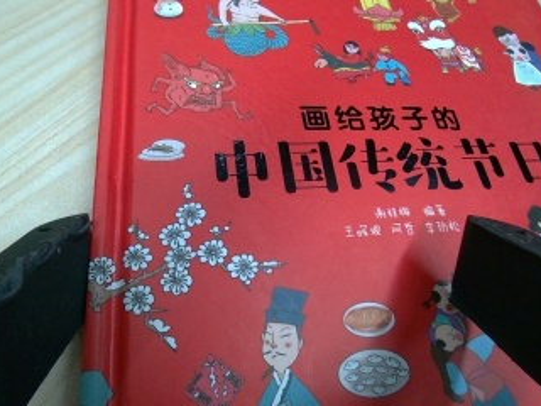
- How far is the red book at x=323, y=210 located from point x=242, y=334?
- 37 mm
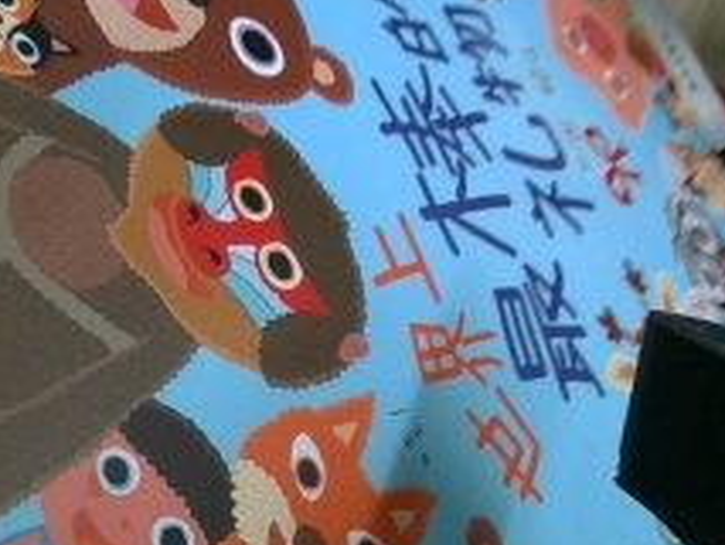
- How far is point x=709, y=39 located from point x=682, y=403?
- 291 mm
